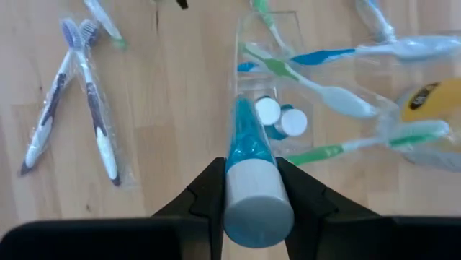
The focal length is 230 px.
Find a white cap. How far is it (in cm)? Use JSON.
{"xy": [258, 212], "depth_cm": 7.0}
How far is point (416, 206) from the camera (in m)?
0.316
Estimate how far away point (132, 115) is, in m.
0.274
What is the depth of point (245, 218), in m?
0.071
